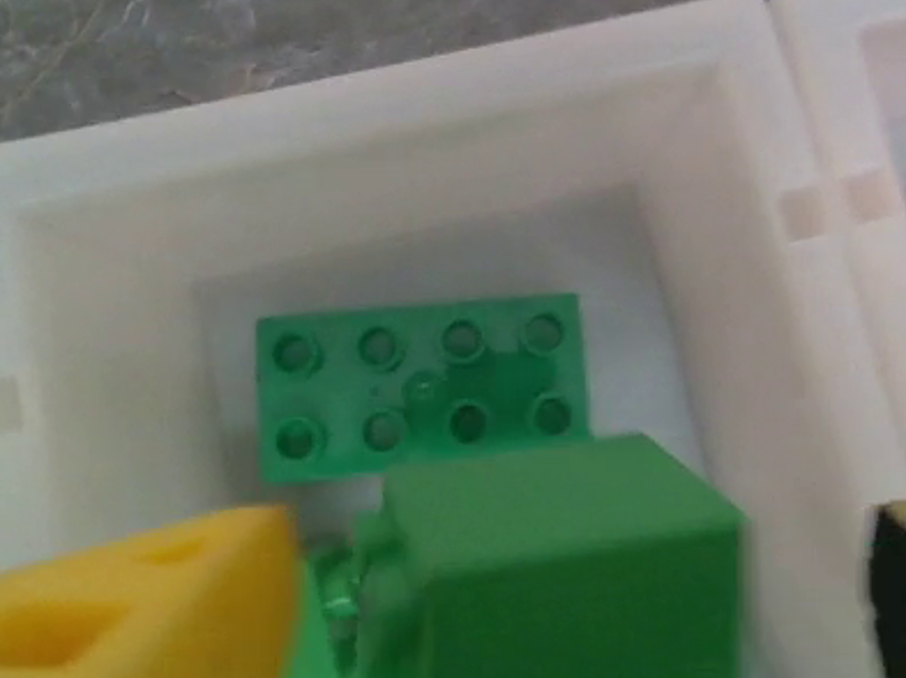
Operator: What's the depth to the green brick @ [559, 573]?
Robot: The camera sees the green brick @ [559, 573] at a depth of 9 centimetres.
